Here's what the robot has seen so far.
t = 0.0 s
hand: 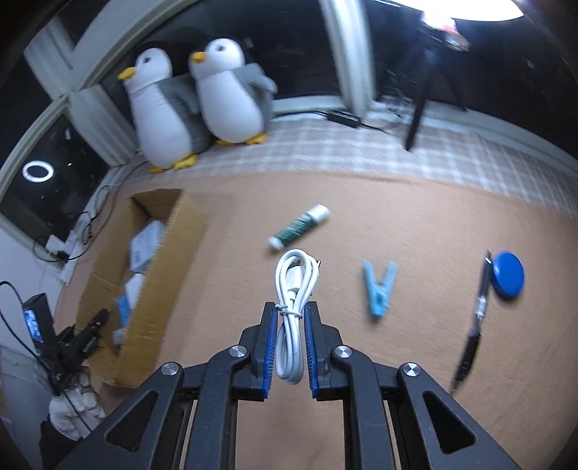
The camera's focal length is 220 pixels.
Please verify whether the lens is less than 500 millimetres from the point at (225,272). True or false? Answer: True.
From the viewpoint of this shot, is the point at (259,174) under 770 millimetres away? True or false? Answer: True.
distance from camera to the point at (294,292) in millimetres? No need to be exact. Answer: Approximately 120 millimetres.
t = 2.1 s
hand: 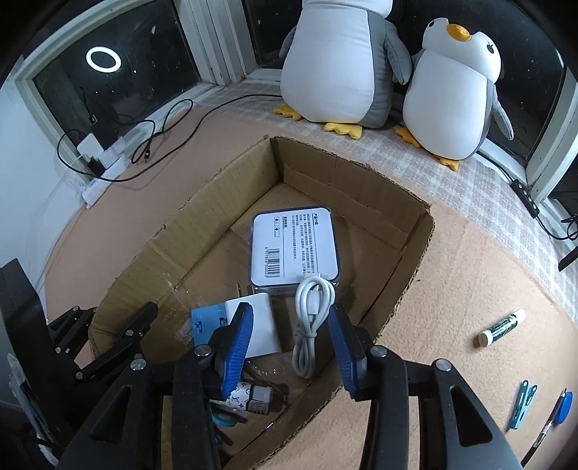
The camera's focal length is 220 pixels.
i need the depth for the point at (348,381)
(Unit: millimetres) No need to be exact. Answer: Approximately 69 millimetres.
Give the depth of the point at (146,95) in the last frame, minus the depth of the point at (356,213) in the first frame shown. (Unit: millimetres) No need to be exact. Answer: 105 millimetres.
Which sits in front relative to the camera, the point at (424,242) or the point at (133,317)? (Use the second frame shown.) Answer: The point at (424,242).
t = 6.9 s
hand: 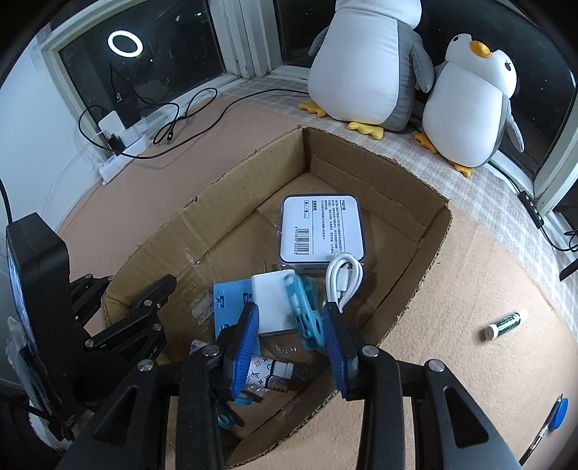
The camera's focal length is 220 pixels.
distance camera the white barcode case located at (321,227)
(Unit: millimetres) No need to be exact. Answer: Approximately 182 millimetres.
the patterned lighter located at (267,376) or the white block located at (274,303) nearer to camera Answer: The patterned lighter.
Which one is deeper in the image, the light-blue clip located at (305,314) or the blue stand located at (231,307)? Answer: The blue stand.
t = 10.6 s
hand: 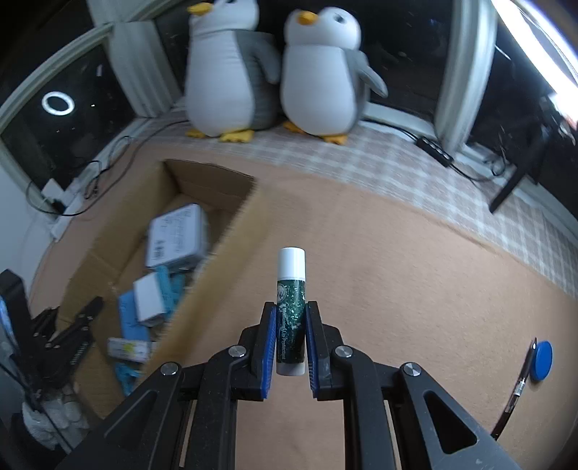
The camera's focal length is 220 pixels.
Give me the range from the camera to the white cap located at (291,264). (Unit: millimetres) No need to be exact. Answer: Approximately 124 millimetres.
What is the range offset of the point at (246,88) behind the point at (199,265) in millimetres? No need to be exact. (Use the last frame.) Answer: Approximately 56 millimetres.
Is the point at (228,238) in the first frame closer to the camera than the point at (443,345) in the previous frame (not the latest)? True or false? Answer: False.
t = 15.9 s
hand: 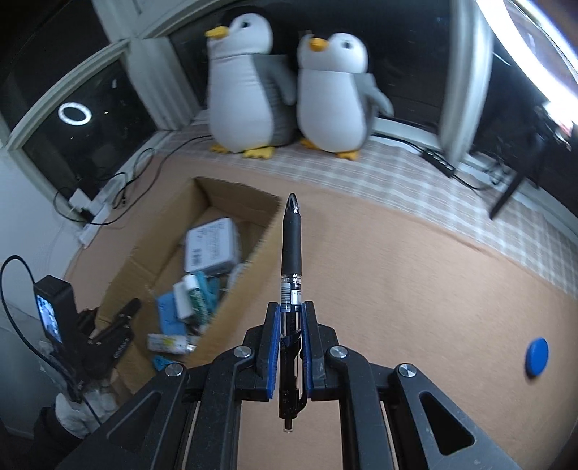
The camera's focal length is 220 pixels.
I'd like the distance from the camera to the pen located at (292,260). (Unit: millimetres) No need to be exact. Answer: Approximately 126 millimetres.
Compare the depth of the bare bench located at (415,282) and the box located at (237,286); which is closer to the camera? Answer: The box.
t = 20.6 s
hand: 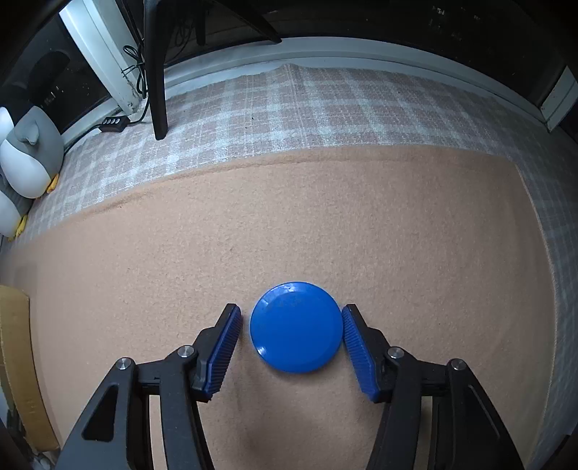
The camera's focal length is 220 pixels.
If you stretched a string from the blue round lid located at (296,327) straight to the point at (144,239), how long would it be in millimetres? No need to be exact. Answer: Approximately 133 millimetres.
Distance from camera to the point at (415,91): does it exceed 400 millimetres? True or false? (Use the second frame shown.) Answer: False.
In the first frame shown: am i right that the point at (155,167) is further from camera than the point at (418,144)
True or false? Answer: True.
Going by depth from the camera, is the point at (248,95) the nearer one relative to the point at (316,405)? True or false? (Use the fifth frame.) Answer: False.
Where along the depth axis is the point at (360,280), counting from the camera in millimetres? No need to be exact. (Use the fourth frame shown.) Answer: Approximately 202 millimetres.
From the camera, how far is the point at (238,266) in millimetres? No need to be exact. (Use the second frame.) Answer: Approximately 205 millimetres.
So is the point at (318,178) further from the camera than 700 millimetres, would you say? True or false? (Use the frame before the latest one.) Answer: False.
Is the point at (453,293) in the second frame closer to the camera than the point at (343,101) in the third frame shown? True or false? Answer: True.
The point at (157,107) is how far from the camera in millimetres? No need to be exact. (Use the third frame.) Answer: Approximately 387 millimetres.
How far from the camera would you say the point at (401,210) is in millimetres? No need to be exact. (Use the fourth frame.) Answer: Approximately 232 millimetres.
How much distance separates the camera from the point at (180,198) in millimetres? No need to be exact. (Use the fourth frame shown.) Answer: Approximately 278 millimetres.
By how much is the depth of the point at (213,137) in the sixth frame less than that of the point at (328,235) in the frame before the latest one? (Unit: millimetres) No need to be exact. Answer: 102 millimetres.
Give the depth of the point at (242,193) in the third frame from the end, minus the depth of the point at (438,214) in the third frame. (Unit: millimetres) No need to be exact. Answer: 61 millimetres.
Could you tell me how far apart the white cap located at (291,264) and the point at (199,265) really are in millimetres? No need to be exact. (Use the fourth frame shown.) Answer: Approximately 130 millimetres.
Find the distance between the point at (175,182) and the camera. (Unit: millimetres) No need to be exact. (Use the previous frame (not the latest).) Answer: Approximately 410 millimetres.
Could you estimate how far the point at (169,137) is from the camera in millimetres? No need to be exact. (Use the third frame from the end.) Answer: Approximately 395 millimetres.
